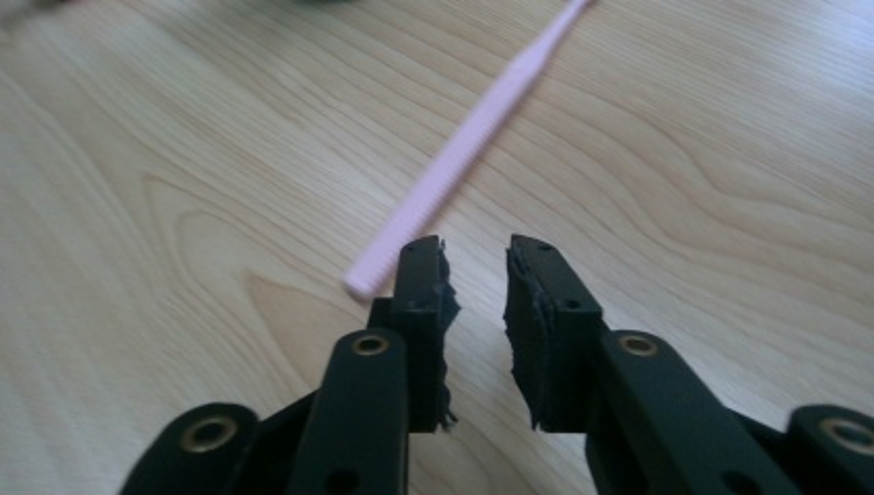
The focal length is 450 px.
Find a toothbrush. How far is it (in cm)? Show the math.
Location: (464, 151)
Endpoints: (454, 133), (482, 155)
Apparent span = sqrt((482 - 454)^2 + (155 - 133)^2) = 36 px
Actual span ≈ 1.4 cm
Distance from the camera = focal length * actual span / apparent span = 450 * 1.4 / 36 = 17.5 cm
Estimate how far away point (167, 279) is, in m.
0.16
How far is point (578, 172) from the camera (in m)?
0.16
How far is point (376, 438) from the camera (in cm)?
5.3
